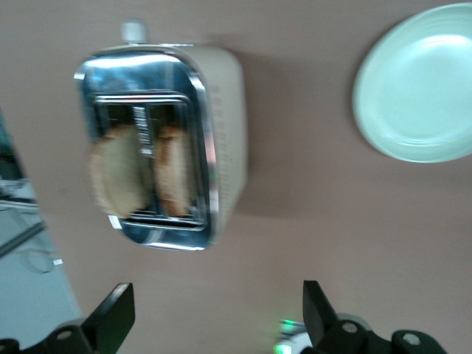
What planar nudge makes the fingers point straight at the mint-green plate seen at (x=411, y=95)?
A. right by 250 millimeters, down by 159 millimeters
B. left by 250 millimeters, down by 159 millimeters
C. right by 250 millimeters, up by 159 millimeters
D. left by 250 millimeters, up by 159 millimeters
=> C. right by 250 millimeters, up by 159 millimeters
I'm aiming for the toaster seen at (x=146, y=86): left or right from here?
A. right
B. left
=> B. left
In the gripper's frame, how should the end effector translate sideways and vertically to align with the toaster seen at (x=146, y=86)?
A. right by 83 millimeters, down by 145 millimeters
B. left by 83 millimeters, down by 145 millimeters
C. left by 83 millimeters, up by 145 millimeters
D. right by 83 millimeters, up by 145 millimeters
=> C. left by 83 millimeters, up by 145 millimeters
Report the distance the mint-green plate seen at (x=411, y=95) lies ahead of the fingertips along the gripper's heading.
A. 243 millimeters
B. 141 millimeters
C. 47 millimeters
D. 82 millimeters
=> A. 243 millimeters
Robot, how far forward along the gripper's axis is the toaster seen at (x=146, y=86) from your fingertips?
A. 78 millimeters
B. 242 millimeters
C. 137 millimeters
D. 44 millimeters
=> C. 137 millimeters
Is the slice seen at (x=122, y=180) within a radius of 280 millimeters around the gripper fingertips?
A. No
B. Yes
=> B. Yes
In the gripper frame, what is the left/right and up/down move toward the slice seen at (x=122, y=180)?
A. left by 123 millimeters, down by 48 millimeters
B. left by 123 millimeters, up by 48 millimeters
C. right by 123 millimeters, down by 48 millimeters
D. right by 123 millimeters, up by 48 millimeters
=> B. left by 123 millimeters, up by 48 millimeters
